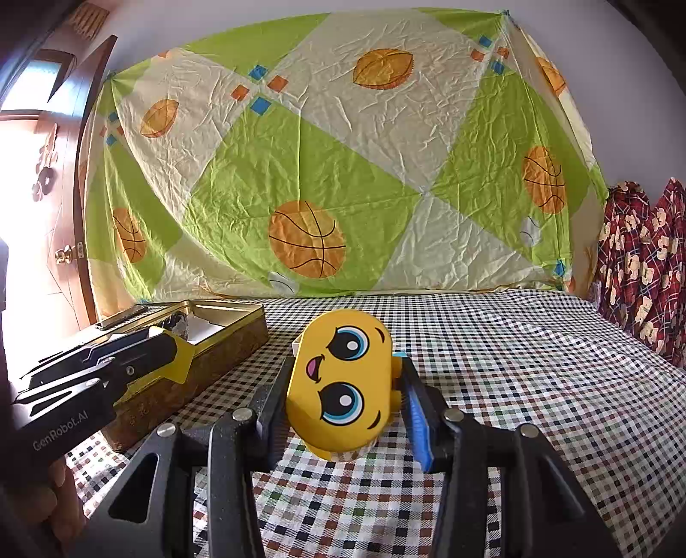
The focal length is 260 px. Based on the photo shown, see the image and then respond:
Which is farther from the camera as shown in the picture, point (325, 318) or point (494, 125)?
point (494, 125)

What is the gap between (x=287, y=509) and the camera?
12.1 centimetres

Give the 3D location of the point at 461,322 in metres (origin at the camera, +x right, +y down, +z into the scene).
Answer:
(0.183, 0.043, 0.389)

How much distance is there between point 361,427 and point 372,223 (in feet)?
1.486

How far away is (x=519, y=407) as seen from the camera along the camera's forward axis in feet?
0.618

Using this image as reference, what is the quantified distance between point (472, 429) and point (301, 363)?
0.217 feet

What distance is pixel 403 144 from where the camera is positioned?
44.7 centimetres

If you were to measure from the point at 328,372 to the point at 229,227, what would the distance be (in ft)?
1.682

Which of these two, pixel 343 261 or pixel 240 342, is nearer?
pixel 240 342

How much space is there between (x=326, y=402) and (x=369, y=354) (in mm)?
26

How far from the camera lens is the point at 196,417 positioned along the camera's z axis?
202 mm

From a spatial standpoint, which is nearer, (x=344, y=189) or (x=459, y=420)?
(x=459, y=420)

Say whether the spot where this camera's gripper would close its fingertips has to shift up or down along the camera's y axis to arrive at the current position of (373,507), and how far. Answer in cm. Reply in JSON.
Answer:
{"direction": "down", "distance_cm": 9.2}

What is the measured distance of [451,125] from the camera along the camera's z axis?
42.6 centimetres

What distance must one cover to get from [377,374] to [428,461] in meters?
0.039

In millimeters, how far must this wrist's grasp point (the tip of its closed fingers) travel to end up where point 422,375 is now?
165

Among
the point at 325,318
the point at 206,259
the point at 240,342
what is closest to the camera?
the point at 325,318

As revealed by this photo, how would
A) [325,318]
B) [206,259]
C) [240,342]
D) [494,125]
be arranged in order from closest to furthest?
[325,318] < [240,342] < [494,125] < [206,259]

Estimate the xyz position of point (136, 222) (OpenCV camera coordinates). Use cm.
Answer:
(-56.0, -19.5, 51.7)

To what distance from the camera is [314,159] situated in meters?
0.464

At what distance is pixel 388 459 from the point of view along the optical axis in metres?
0.161

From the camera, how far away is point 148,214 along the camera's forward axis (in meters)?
0.518

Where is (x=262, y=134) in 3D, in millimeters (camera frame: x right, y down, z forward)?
(-174, -334, 452)

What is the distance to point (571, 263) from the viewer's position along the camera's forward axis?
44.5cm

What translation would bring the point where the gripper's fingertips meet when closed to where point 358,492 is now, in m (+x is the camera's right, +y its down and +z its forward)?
(0.007, 0.090, 0.005)

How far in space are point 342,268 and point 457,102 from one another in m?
0.442

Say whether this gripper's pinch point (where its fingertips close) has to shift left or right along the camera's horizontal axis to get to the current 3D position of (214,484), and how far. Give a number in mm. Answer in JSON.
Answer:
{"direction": "left", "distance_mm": 33}
